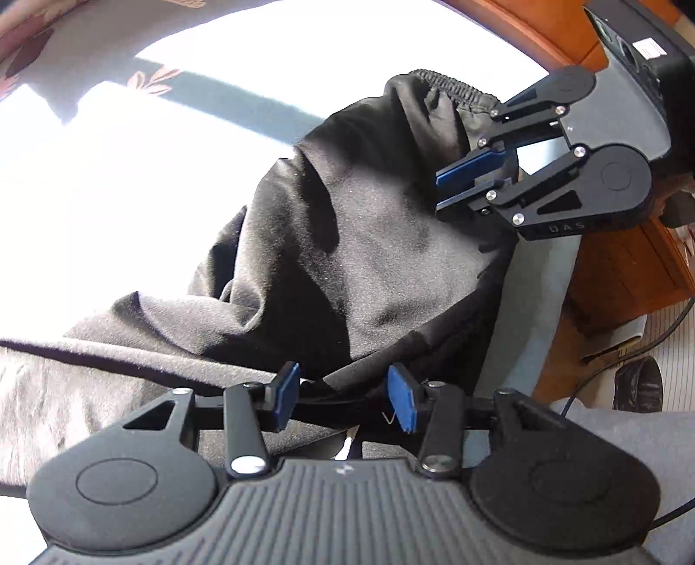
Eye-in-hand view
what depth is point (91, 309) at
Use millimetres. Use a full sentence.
Seen from the camera, point (91, 309) lies at a depth of 198 mm.
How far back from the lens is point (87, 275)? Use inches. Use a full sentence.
From the lens, point (87, 275) is about 8.0 in away.
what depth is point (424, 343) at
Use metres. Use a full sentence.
Measured from the camera, point (424, 343) is 0.197 m away.
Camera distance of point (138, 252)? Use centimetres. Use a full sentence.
Point (138, 252) lies at roughly 22.0 cm from the camera.
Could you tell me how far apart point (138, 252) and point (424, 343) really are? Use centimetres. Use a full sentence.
The distance from point (138, 252) to point (424, 343) is 22.4 cm.
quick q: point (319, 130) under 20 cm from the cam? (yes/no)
no
